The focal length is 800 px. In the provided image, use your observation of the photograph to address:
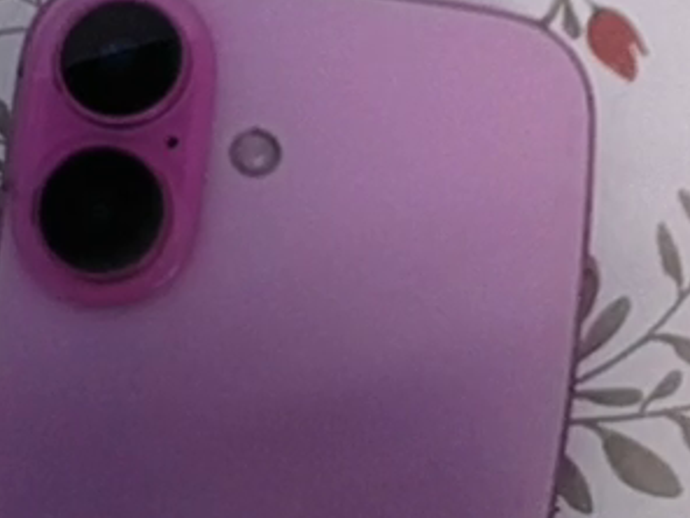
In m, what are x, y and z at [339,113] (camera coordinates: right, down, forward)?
(0.000, -0.017, 0.093)

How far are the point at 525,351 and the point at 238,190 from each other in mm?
39

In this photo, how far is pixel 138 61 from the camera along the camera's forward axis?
8.8 cm

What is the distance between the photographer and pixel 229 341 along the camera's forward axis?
8.9cm

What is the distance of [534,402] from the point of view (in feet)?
0.30

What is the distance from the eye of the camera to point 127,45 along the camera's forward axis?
3.48 inches

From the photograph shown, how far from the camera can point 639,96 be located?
10.3cm

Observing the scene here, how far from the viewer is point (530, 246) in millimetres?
94

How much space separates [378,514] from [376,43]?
56 mm

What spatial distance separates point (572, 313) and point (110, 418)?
56 mm

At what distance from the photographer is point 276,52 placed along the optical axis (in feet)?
0.30

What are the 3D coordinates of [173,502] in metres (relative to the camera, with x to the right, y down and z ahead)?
(-0.019, 0.028, 0.087)

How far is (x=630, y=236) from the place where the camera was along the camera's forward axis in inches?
4.00

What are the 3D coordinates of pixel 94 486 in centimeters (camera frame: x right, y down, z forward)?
(-2.9, 2.6, 8.6)

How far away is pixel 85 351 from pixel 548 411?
5.5 centimetres

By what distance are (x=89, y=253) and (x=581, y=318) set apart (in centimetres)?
6.2

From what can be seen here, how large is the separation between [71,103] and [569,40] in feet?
0.21

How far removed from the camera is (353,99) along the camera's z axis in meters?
0.09
